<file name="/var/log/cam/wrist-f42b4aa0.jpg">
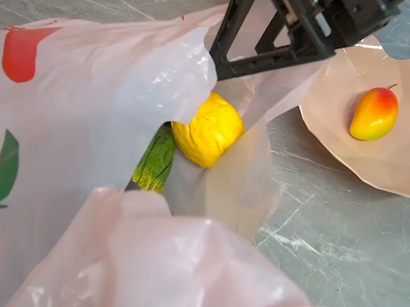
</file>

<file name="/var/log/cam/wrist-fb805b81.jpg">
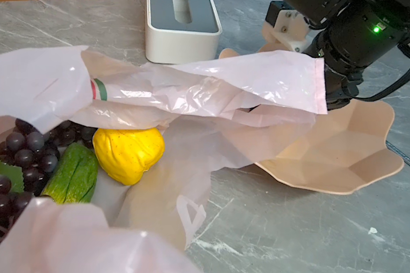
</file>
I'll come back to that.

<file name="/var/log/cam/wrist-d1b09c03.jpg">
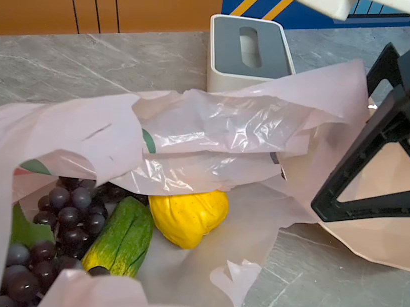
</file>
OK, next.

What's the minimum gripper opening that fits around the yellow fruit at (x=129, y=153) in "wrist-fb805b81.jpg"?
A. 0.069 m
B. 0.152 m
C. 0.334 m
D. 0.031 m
A.
